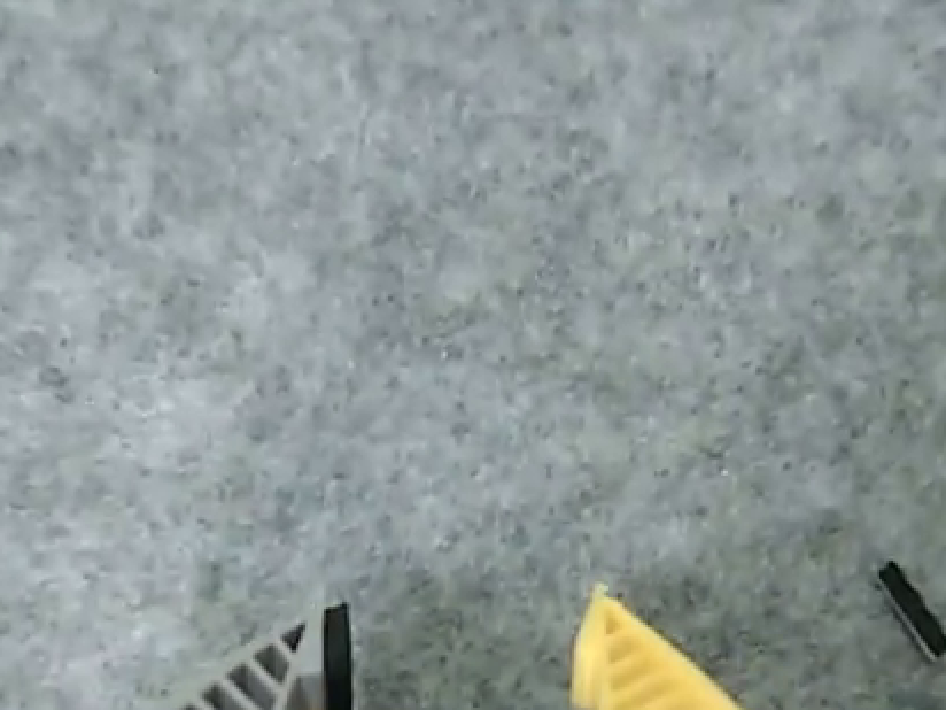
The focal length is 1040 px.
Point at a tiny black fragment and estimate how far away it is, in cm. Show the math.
Position in the image: (915, 612)
Endpoints: (881, 565), (943, 656)
Size in the image = sqrt((943 - 881)^2 + (656 - 565)^2) = 110 px
True size ≈ 1.4 cm
Distance = focal length * true size / size in the image = 1040 * 1.4 / 110 = 13.2 cm
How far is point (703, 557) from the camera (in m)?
0.135
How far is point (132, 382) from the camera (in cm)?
13.7
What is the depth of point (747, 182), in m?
0.135
